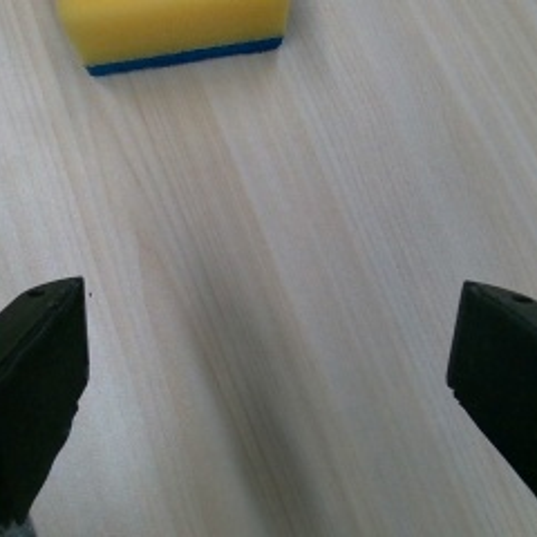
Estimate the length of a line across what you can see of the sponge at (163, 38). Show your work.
Real size ≈ 6.8 cm
Opposite edges: (70, 38), (280, 38)
Size in pixels = 280 - 70 = 210 px
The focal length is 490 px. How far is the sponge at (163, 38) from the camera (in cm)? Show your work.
Distance = focal length * real size / size in pixels = 490 * 6.8 / 210 = 15.9 cm
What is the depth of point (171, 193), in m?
0.166
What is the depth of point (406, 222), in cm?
16.5
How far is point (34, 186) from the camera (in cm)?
16.7
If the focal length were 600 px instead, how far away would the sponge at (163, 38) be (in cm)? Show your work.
Distance = focal length * real size / size in pixels = 600 * 6.8 / 210 = 19.4 cm
